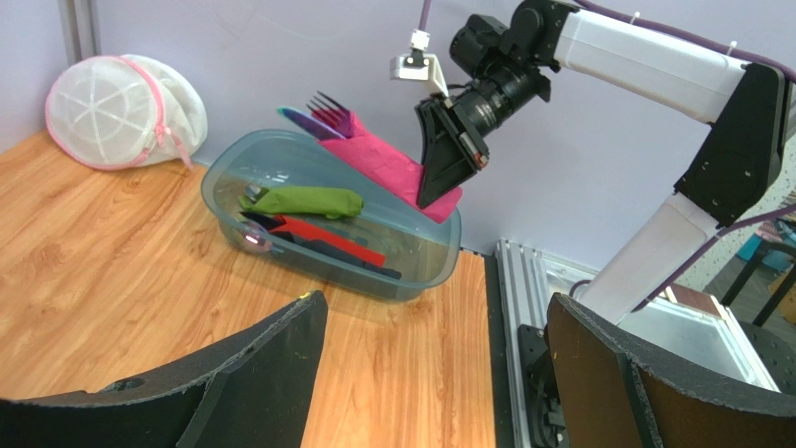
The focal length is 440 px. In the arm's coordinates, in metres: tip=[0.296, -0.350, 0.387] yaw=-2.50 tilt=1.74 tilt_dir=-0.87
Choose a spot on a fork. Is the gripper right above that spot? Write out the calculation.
Fork: pixel (331, 113)
Spot straight below the gripper: below the image
Error right in the image: about -0.087 m
Error up in the image: about 0.377 m
Image right, in the arm's axes = (cos(yaw), sin(yaw)) = (cos(-2.50), sin(-2.50)) = (-0.801, -0.598)
Image up, in the arm's axes = (-sin(yaw), cos(yaw)) = (0.598, -0.801)
Move = error right * image right + error up * image up = -0.087 * (-0.801, -0.598) + 0.377 * (0.598, -0.801) = (0.295, -0.250) m
New position = tip + move = (0.296, -0.350) + (0.295, -0.250) = (0.591, -0.600) m
Length of the move = sqrt(0.295^2 + (-0.250)^2) = 0.387 m
Lined up (within 0.02 m)? 0.387 >= 0.02, so no
